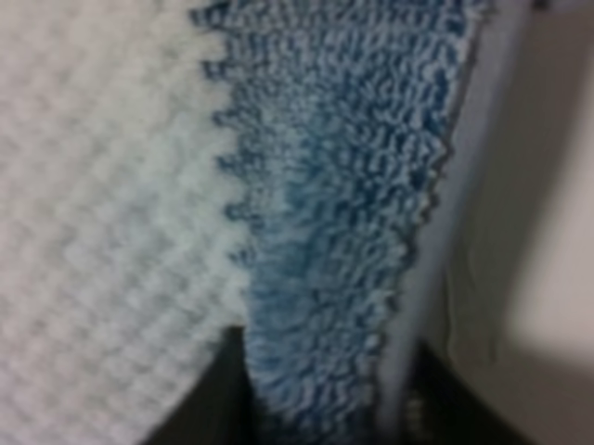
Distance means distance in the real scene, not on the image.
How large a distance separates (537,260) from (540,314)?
11 mm

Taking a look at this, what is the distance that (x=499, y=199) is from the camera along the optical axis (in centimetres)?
11.6

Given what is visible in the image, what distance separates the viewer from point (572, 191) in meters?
0.11

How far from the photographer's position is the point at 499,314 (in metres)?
0.12

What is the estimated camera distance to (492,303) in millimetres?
118

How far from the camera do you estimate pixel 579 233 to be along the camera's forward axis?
0.11 m

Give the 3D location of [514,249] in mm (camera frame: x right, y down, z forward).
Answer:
(44, 5, 116)

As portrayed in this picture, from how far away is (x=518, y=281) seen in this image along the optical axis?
11.7 centimetres

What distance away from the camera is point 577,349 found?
0.375 ft

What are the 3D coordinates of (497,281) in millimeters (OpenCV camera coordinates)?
(41, 12, 118)

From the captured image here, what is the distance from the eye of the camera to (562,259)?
0.373 ft

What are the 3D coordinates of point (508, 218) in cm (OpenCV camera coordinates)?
(4.3, -0.1, 11.6)

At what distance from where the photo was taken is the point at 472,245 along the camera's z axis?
0.12 metres
